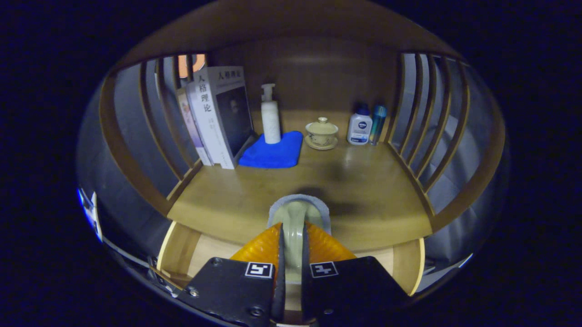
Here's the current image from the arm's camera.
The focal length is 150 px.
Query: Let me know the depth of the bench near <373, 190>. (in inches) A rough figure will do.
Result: Roughly 10 inches.
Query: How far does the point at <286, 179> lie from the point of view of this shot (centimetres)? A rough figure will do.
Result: The camera is 28 centimetres from the point at <286, 179>.
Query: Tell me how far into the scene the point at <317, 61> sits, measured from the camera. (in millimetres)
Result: It's about 259 millimetres away.
